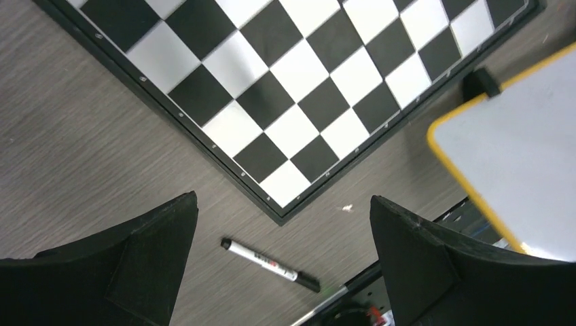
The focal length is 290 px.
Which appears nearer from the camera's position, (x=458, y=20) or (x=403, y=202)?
(x=458, y=20)

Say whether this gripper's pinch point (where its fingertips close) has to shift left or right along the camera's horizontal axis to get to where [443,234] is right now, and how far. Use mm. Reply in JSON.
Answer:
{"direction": "right", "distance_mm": 51}

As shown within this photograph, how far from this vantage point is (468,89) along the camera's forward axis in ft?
0.97

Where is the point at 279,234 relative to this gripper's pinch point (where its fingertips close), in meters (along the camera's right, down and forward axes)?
(-0.007, 0.058, 0.170)

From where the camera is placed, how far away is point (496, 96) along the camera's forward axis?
10.91 inches

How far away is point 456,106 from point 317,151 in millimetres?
160

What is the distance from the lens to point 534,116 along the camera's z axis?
10.57 inches

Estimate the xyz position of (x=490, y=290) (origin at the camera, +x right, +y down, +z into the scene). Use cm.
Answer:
(4.3, 2.6, 6.1)

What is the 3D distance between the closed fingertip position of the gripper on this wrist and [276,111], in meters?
0.12

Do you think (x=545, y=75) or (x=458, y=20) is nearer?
(x=458, y=20)

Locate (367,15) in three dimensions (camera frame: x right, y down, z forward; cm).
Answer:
(6.4, -12.0, 23.4)

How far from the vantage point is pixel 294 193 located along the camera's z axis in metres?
0.29

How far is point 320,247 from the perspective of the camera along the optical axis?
342 mm

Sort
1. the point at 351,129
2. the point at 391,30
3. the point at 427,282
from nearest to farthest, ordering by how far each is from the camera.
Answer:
the point at 427,282 → the point at 391,30 → the point at 351,129

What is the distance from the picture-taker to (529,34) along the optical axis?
0.29 metres

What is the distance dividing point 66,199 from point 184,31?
6.88 inches

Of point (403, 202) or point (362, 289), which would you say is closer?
point (403, 202)

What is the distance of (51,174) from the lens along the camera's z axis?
0.24 m

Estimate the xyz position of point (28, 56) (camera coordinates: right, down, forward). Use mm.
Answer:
(-179, -75, 201)

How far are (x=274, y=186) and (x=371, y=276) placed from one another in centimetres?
20.0

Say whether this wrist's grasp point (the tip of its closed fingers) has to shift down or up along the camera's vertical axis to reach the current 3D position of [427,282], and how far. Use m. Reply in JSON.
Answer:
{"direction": "down", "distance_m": 0.018}

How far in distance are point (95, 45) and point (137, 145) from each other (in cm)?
8.2

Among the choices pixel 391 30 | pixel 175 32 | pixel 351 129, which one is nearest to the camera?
pixel 175 32

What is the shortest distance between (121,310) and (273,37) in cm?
20.0

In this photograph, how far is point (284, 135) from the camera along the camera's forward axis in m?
0.26

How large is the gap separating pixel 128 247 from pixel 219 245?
0.757 ft

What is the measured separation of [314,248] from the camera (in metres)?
0.34
